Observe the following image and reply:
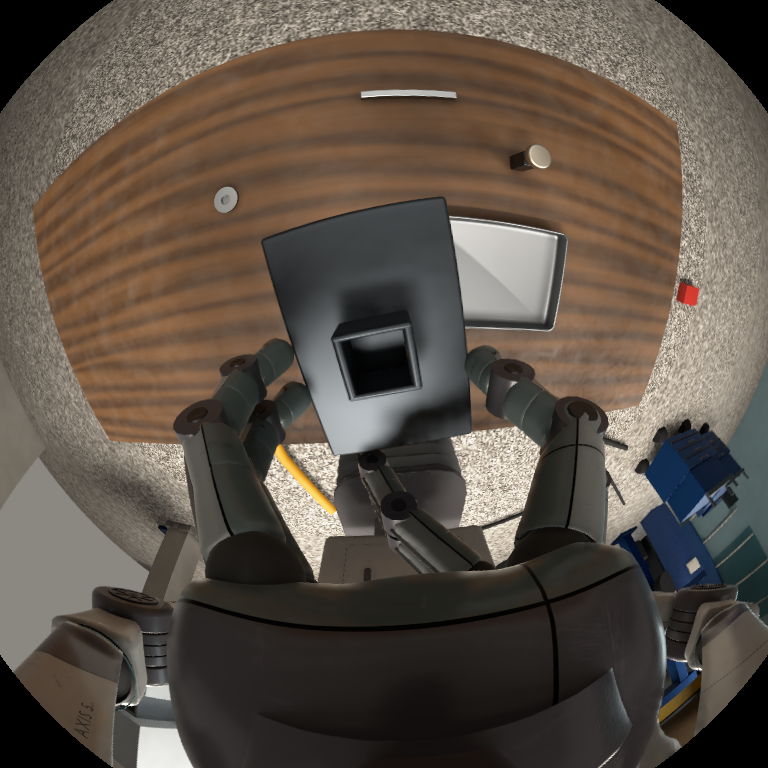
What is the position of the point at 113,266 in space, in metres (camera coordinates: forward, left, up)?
(0.326, 0.510, 0.221)

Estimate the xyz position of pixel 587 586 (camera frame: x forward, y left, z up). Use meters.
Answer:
(0.024, -0.028, -0.028)

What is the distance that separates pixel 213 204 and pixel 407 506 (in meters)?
0.455

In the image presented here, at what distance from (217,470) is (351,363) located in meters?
0.073

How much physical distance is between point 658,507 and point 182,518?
22.720ft

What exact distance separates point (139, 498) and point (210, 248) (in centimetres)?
345.9

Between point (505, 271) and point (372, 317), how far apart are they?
0.350 meters

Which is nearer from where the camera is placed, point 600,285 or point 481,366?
point 481,366

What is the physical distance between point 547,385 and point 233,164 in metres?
0.654

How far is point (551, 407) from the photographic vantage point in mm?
81

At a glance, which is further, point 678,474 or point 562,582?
point 678,474

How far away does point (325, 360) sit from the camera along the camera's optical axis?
0.129m

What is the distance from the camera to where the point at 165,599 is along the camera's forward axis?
1.597 meters

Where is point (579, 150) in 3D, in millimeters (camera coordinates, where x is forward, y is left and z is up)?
(261, -309, 369)

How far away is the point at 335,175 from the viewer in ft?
0.998

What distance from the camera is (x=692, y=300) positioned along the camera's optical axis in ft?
3.551

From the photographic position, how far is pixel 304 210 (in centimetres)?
32.8

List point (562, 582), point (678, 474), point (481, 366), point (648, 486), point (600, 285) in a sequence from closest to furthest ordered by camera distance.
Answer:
point (562, 582)
point (481, 366)
point (600, 285)
point (678, 474)
point (648, 486)

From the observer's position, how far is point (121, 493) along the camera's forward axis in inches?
85.79

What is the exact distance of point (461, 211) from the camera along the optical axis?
0.333 meters

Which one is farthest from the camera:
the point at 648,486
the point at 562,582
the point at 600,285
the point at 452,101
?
the point at 648,486

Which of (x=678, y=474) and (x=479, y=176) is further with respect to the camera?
(x=678, y=474)

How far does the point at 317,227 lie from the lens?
0.101 m
